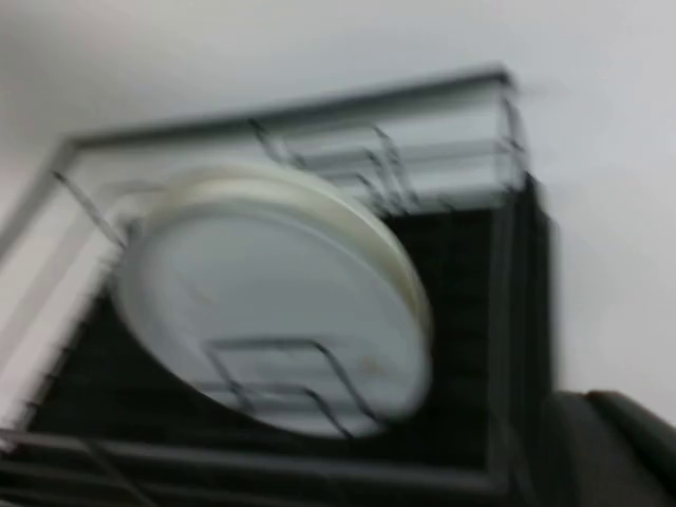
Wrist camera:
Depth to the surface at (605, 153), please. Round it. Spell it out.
Forty-nine centimetres.
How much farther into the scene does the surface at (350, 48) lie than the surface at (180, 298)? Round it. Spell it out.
Nine centimetres.
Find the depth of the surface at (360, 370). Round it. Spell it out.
Thirty-eight centimetres.
